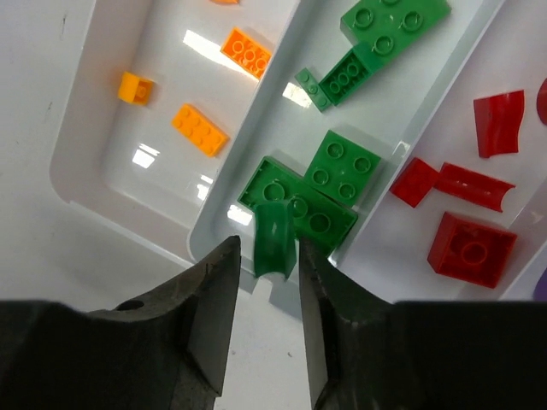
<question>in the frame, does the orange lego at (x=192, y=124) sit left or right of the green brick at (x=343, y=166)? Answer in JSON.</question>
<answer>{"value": "left"}</answer>
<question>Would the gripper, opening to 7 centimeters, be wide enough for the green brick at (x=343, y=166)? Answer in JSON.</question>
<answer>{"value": true}</answer>
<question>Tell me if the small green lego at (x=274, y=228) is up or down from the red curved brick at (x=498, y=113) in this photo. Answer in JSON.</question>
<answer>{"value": "down"}</answer>
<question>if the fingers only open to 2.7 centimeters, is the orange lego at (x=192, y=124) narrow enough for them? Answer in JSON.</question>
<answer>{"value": true}</answer>
